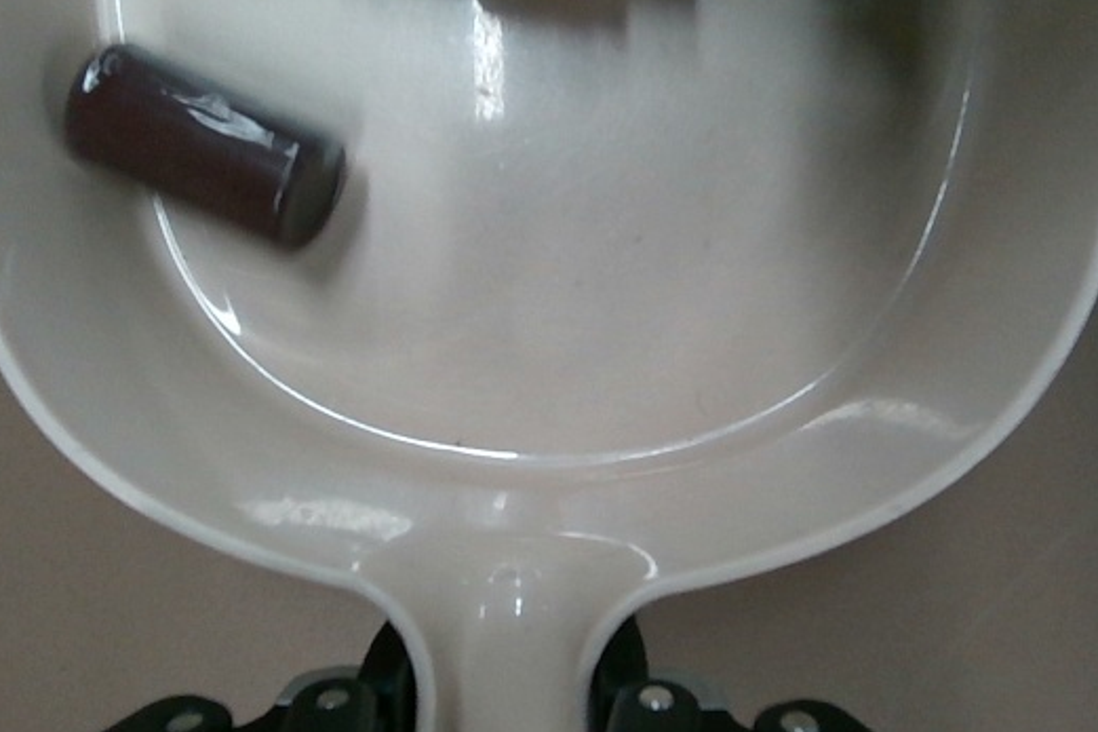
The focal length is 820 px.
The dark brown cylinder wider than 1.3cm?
yes
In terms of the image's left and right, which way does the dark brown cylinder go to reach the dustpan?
right
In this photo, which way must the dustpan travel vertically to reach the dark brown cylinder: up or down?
up
